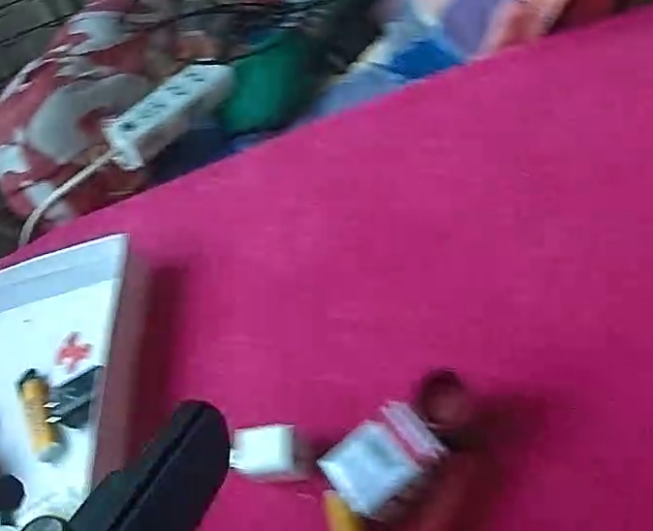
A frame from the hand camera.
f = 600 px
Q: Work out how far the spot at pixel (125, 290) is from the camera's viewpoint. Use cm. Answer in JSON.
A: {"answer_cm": 41.3}
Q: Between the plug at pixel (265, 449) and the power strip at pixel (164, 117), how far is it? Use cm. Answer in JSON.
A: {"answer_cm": 34.4}
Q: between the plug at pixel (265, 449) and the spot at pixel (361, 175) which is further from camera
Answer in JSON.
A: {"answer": "spot at pixel (361, 175)"}
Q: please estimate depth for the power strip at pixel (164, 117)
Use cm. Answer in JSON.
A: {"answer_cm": 53.1}
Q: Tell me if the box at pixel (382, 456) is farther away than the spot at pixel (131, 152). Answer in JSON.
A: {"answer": false}
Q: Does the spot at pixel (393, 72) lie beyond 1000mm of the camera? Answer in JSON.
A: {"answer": false}
